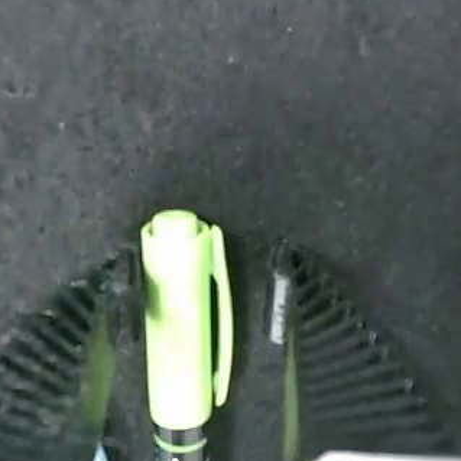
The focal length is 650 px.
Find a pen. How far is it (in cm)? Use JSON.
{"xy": [182, 249], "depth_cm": 11.5}
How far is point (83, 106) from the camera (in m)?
0.11
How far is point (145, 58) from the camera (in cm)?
10.9
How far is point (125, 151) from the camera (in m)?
0.11
